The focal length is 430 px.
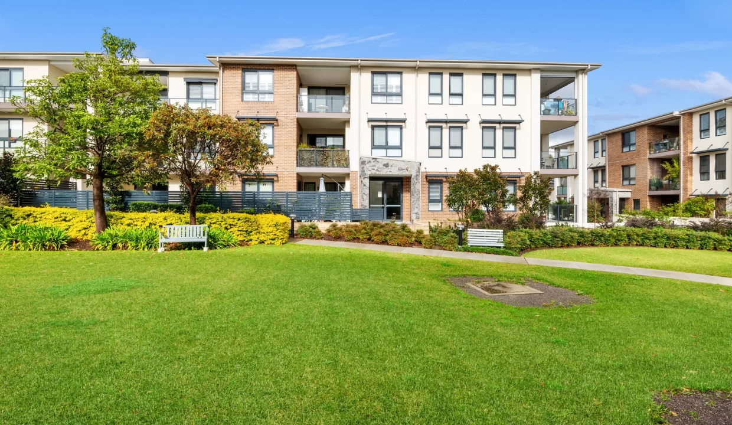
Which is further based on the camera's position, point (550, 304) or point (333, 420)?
point (550, 304)

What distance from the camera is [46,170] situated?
47.5ft

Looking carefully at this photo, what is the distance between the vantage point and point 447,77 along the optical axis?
82.8 ft

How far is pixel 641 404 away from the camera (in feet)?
12.5

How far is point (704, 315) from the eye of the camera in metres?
6.84

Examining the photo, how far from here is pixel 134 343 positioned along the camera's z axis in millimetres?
4973

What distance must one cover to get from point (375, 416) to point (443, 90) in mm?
23794

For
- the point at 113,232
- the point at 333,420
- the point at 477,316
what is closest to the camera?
the point at 333,420

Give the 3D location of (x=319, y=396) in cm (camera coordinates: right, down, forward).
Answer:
(-41, 163, 384)

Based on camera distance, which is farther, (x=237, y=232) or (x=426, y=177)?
(x=426, y=177)

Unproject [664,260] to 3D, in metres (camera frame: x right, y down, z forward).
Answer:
(9.45, 1.52, 13.73)

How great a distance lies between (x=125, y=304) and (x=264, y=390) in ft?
12.9

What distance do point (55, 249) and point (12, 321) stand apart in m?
9.91

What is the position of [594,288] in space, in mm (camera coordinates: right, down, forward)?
(4712, 1562, 8938)

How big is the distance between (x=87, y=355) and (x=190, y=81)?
2356 cm

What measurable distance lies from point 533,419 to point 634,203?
1643 inches

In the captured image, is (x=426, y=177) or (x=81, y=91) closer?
(x=81, y=91)

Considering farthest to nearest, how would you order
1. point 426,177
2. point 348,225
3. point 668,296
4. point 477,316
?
point 426,177 > point 348,225 > point 668,296 > point 477,316

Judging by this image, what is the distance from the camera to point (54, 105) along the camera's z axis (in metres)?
16.3

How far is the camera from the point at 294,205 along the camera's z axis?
22328 millimetres

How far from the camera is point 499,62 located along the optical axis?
24.6m

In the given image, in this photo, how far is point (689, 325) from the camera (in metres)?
6.22

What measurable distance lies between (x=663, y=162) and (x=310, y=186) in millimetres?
29835
